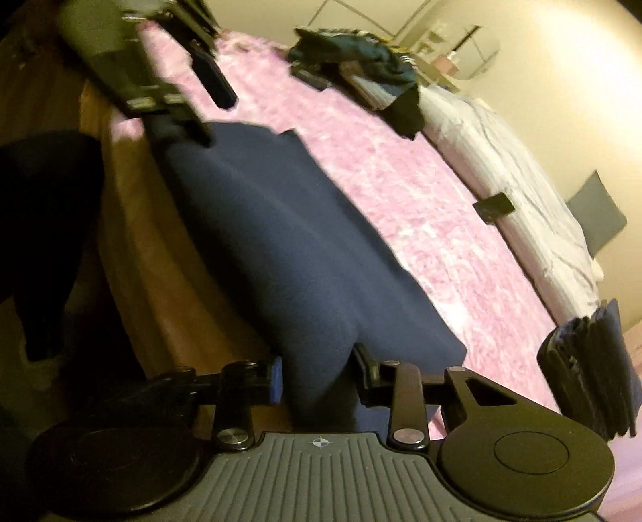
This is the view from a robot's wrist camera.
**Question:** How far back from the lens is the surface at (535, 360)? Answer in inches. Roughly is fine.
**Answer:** 19

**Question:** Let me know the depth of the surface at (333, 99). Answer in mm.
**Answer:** 601

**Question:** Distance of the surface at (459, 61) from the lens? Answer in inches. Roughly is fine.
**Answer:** 60

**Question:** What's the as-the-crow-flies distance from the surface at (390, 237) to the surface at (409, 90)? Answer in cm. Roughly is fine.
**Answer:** 57

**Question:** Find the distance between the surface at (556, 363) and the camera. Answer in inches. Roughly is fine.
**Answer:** 18

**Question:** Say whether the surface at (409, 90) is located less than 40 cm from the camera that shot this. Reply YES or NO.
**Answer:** NO

